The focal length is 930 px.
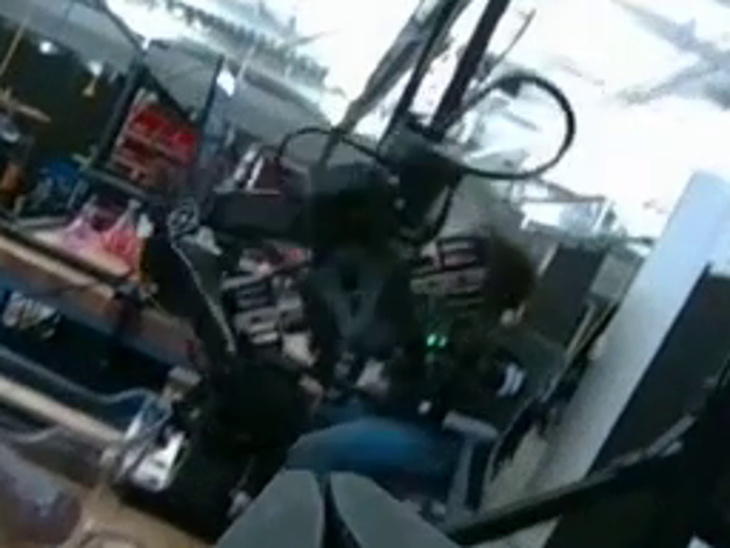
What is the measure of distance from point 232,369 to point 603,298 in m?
4.840

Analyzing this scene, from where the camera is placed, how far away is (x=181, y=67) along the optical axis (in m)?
5.190

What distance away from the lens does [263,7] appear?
5.178m

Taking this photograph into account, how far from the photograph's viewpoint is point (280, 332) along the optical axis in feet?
2.174

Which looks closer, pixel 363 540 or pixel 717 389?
pixel 363 540

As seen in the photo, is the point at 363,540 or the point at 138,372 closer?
the point at 363,540

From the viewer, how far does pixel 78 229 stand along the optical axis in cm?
222.3

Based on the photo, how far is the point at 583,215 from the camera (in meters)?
5.501

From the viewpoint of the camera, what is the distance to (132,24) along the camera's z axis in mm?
5096

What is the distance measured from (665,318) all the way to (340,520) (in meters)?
5.002

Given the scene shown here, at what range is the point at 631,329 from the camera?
16.546 ft

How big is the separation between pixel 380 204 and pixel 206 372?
221mm

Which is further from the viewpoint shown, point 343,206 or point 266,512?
point 343,206

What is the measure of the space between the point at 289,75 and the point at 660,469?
4643 mm

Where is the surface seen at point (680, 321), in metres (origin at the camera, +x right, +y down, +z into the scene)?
(1.453, 0.233, 4.538)

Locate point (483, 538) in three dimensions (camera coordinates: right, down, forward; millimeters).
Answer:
(96, 220, 769)

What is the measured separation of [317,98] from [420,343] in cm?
469.2

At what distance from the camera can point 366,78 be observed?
5260mm

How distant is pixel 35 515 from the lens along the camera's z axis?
56.1 cm

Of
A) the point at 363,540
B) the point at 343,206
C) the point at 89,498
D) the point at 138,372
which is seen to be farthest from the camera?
the point at 138,372

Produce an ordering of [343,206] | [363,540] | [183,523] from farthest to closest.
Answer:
[183,523]
[343,206]
[363,540]

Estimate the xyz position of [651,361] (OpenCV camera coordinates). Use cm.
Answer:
(136.3, 43.2, 464.7)

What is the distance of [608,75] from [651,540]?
186.29 inches
